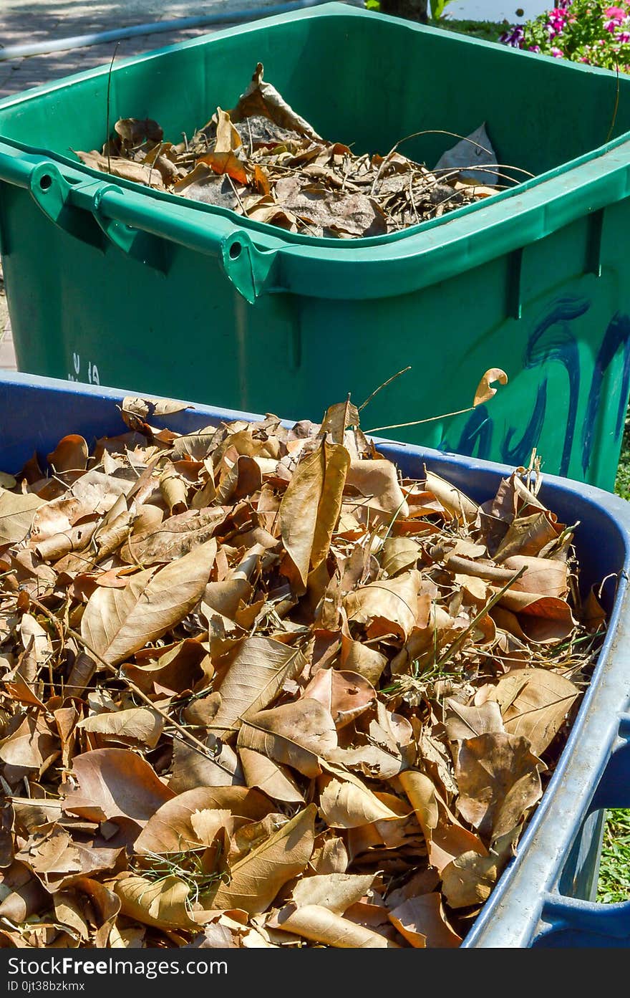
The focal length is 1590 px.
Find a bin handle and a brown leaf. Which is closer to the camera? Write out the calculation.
Bin handle: pixel (142, 226), depth ≈ 144.1 cm
Brown leaf: pixel (313, 506), depth ≈ 116.7 cm
Comparison: 116.7 < 144.1
Answer: brown leaf
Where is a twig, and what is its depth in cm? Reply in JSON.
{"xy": [454, 136], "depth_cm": 190.5}
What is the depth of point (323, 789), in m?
1.06
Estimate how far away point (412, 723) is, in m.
1.09
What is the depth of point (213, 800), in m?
1.05
